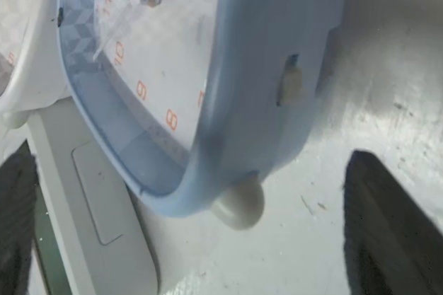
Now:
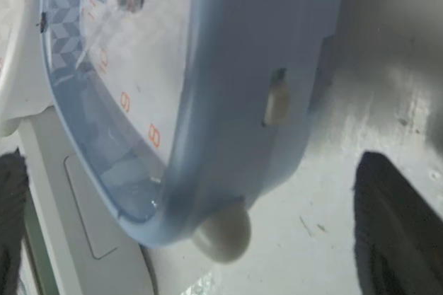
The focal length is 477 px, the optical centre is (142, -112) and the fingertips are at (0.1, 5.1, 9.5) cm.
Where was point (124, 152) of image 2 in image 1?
[140, 135]
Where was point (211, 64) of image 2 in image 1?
[234, 48]
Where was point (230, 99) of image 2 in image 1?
[249, 81]
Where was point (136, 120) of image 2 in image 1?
[153, 106]
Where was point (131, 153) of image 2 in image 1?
[148, 136]
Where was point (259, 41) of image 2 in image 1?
[276, 29]
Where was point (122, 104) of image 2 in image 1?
[138, 92]
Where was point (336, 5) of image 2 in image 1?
[341, 0]
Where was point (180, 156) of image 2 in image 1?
[205, 131]
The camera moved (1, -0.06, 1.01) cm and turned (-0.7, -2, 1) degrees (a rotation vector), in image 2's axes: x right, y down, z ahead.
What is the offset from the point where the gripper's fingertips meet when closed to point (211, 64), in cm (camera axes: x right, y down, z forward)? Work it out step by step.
Match in image 1: (234, 48)
Lens distortion: small
With the camera's turn undone = (234, 48) rotated by (0.7, 2, -1) degrees = (254, 41)
Shift in x = 254 − 211 = 43 px
Pixels from centre = 254 − 142 = 112 px
Depth = (focal length × move right − pixels from centre × move ahead) / shift = (477 × 1 − 112 × 1.01) / 43 = (477 − 113.12) / 43 = 363.88 / 43 = 8.5 cm
Right of the camera ≈ 1.2 cm
Down from the camera ≈ 2.9 cm
From the fingertips = (right, down, depth) − fingertips = (1.2, 2.9, 8.5) − (0.1, 5.1, 9.5) = (1.1, -2.2, -1.0) cm
Would the fingertips close on that exact spot? no
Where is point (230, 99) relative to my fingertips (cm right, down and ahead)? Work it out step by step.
Match in image 1: (249, 81)
Lens distortion: small
With the camera's turn undone = (249, 81) rotated by (0.7, 2, -1) degrees = (269, 74)
Shift in x = 269 − 230 = 39 px
Pixels from centre = 269 − 142 = 127 px
Depth = (focal length × move right − pixels from centre × move ahead) / shift = (477 × 1 − 127 × 1.01) / 39 = (477 − 128.27) / 39 = 348.73 / 39 = 8.9 cm
Right of the camera ≈ 1.6 cm
Down from the camera ≈ 3.7 cm
From the fingertips = (right, down, depth) − fingertips = (1.6, 3.7, 8.9) − (0.1, 5.1, 9.5) = (1.5, -1.4, -0.6) cm
Would the fingertips close on that exact spot? maybe
